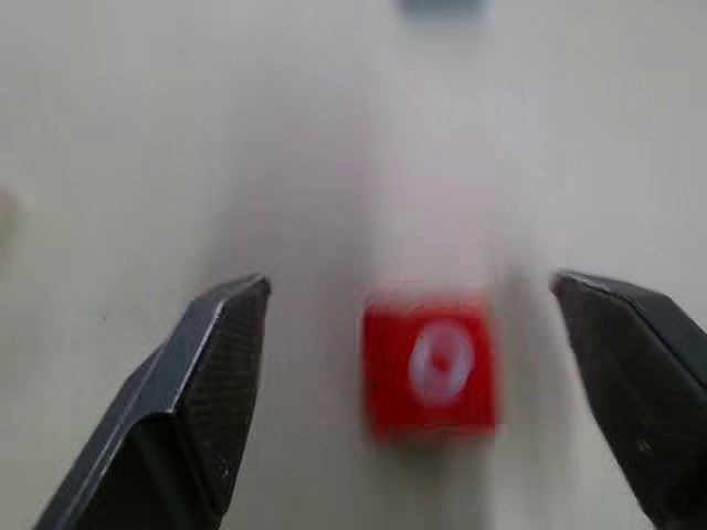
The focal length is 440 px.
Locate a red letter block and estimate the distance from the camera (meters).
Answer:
(430, 364), 0.092 meters

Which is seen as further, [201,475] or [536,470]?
[536,470]

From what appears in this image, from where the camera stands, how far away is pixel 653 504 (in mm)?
65

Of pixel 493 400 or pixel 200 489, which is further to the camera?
pixel 493 400

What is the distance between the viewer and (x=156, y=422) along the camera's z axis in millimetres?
57

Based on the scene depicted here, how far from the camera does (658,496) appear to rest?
6.4 centimetres

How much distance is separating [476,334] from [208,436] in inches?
2.32

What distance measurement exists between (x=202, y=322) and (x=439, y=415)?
0.052 meters

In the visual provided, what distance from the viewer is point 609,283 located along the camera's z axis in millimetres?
81

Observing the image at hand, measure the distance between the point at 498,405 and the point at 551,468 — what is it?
0.017 meters

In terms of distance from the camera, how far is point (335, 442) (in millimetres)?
97

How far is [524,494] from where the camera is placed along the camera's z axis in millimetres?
95

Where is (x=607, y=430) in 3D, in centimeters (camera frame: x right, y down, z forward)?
(4.6, 3.0, 7.7)

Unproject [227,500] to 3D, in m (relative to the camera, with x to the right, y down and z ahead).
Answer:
(-0.020, 0.038, 0.070)

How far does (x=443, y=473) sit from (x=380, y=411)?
2.1 cm

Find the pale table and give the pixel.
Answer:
[221,144]

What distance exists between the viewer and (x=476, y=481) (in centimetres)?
9.7

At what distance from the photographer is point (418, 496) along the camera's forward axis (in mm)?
95

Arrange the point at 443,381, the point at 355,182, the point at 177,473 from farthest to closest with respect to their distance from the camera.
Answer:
the point at 355,182 > the point at 443,381 > the point at 177,473
